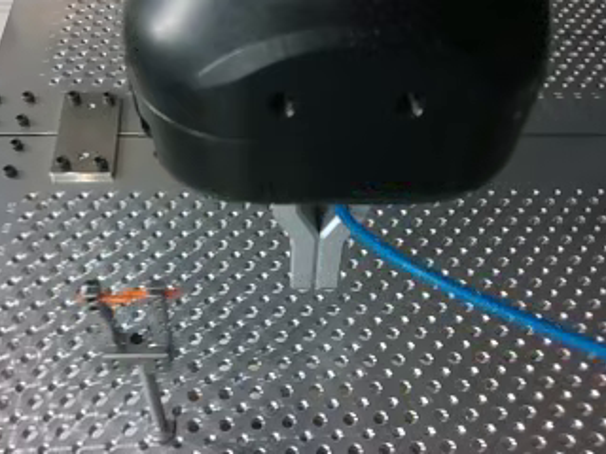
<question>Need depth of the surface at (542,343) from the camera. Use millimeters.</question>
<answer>421 mm</answer>
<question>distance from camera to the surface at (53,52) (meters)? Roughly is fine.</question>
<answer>0.56 m</answer>
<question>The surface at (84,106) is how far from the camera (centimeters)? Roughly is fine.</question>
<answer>51 cm</answer>
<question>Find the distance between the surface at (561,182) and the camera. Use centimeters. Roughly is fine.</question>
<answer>52 cm</answer>
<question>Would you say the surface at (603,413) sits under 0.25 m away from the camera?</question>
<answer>nope</answer>
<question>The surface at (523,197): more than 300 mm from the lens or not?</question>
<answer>yep</answer>
